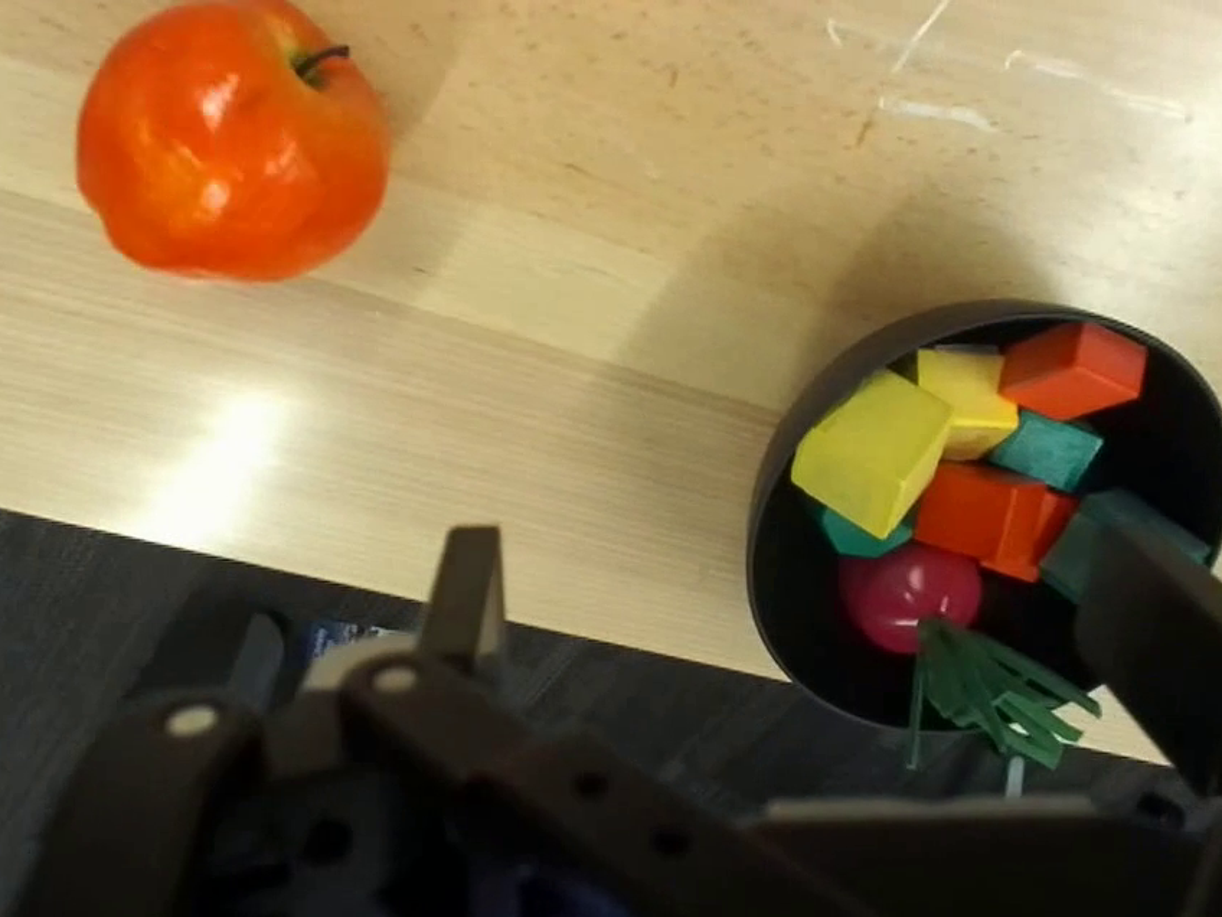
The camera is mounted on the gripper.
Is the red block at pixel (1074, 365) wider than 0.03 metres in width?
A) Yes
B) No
A

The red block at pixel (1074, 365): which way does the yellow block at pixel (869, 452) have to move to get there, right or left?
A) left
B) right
B

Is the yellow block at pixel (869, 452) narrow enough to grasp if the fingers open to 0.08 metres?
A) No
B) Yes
B

